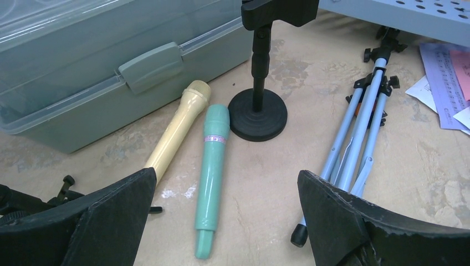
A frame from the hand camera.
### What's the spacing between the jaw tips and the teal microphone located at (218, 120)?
9.8 in

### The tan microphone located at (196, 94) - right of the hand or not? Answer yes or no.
No

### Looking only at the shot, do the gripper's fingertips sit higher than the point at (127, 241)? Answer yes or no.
Yes

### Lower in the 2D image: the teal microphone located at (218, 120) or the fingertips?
The fingertips

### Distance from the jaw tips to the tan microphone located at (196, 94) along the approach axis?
9.7 in

